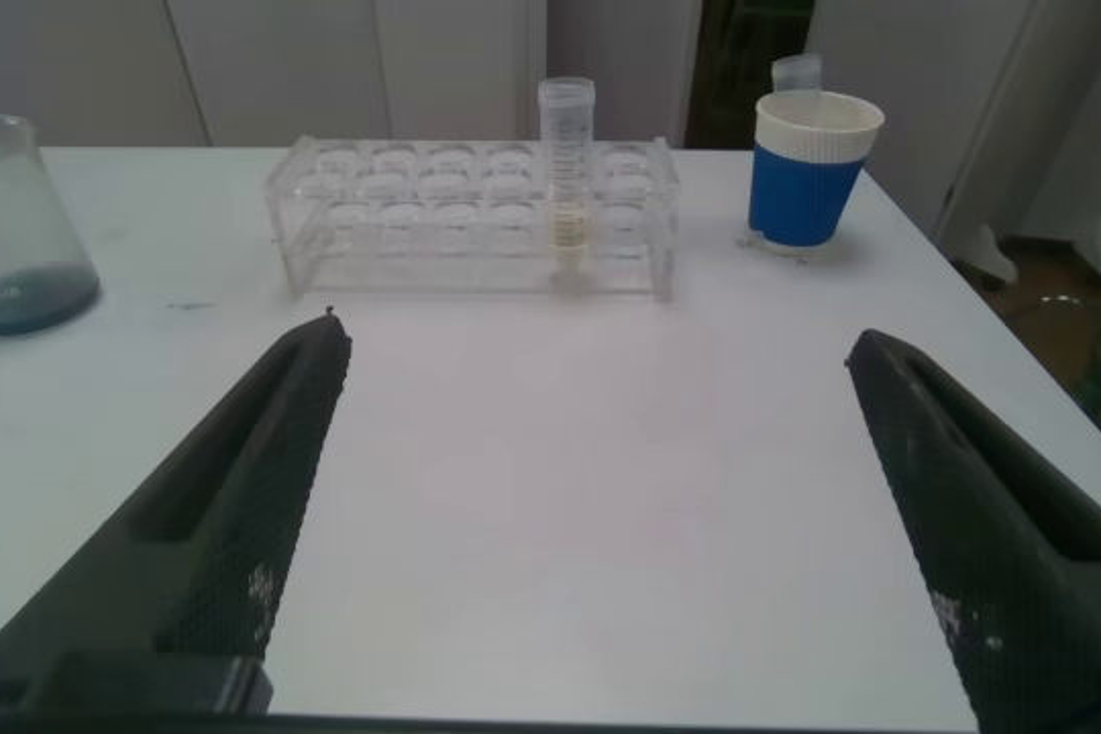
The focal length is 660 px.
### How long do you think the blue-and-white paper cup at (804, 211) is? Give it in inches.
4.0 inches.

